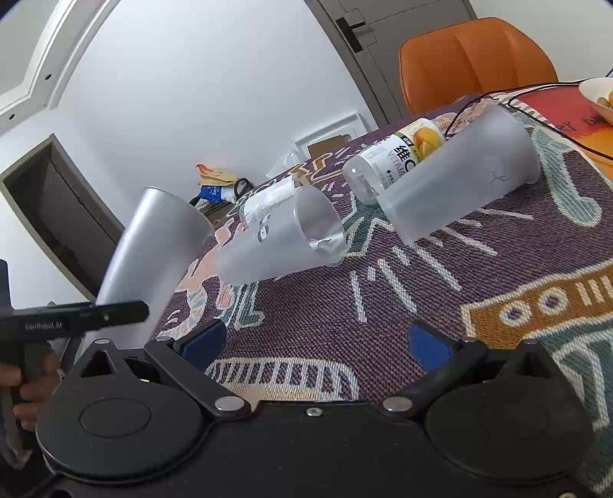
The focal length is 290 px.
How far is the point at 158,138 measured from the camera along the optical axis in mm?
1851

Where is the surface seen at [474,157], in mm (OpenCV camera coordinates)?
(138, -82, 208)

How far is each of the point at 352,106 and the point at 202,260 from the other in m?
1.474

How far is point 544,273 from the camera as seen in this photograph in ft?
0.511

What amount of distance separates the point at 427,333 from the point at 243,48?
1894 millimetres

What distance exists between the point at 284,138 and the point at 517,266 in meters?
1.820

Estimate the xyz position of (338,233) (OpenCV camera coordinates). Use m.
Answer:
(0.027, -0.022, 0.315)

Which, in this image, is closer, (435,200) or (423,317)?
(423,317)

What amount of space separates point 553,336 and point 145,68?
93.77 inches

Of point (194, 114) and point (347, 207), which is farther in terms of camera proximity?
point (194, 114)

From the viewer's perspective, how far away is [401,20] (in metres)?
1.146

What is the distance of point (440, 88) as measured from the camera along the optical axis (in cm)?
61.4

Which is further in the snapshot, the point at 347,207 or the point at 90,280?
the point at 90,280

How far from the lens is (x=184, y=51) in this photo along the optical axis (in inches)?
55.35

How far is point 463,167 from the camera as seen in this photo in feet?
0.706

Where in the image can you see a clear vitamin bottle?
(394, 161)

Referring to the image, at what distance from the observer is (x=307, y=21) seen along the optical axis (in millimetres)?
1247

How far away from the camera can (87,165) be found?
200.6 centimetres
